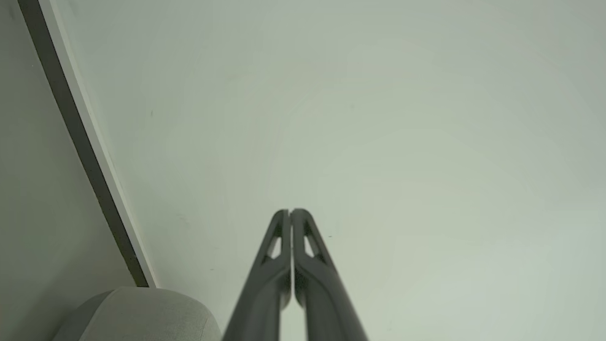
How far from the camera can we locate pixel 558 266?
2.918 ft

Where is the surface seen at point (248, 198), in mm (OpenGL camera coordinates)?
(-138, -71, -745)

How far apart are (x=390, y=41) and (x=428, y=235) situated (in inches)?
20.07

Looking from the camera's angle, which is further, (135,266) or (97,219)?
(135,266)

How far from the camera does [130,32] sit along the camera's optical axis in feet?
1.80

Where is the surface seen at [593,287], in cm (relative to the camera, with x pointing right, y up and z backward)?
(93.1, -37.5, -94.6)

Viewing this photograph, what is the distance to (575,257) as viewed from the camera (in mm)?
872

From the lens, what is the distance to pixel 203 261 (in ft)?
2.82

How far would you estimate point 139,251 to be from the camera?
0.83 metres

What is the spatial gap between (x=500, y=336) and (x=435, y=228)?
654 millimetres

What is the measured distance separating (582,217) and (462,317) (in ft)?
1.57

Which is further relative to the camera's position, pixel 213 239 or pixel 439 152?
pixel 213 239

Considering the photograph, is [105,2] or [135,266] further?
[135,266]

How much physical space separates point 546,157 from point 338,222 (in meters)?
0.49

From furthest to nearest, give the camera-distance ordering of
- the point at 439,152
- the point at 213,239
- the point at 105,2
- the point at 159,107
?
the point at 213,239 → the point at 439,152 → the point at 159,107 → the point at 105,2

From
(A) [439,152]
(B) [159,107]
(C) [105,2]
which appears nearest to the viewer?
(C) [105,2]

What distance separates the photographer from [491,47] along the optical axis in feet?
1.92

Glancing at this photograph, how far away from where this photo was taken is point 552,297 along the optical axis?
0.97 metres

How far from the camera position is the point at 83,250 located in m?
0.68

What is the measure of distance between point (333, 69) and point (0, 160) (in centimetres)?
62.4

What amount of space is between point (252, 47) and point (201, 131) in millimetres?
210

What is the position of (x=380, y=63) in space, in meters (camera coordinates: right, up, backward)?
(0.147, 0.203, -0.596)

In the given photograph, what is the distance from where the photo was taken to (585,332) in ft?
3.55
